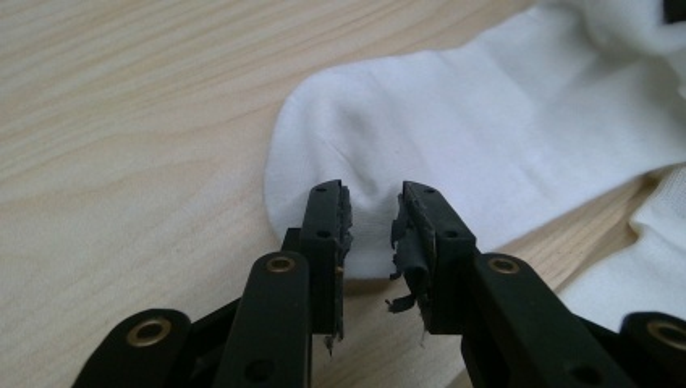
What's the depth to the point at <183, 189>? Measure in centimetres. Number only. 11
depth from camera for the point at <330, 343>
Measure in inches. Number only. 4
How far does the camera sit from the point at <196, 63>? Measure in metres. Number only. 0.14
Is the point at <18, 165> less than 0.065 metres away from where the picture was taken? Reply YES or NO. NO
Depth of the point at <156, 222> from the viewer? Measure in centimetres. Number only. 11
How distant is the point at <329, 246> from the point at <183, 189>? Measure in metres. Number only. 0.07
